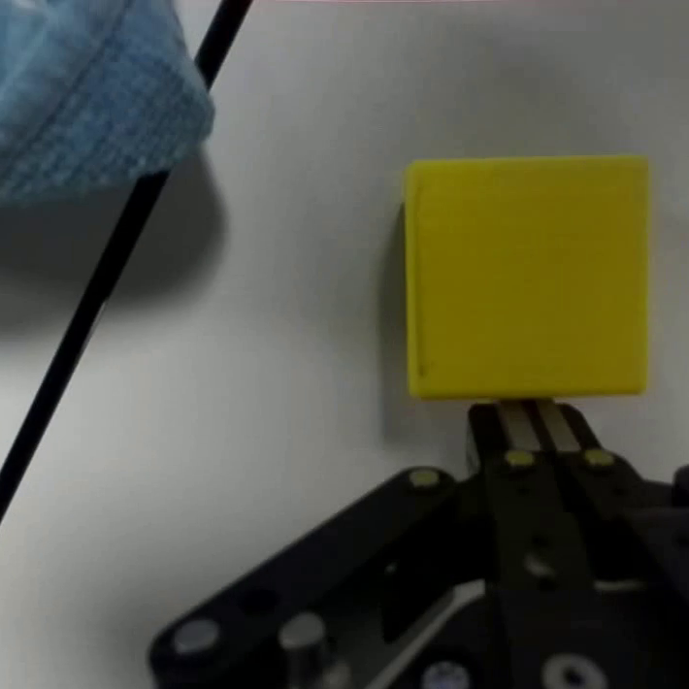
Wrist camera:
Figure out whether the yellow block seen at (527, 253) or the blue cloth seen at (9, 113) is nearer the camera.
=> The blue cloth.
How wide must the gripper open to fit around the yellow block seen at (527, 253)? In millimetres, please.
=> 52 mm.
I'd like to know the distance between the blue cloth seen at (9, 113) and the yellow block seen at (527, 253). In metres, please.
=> 0.100 m.
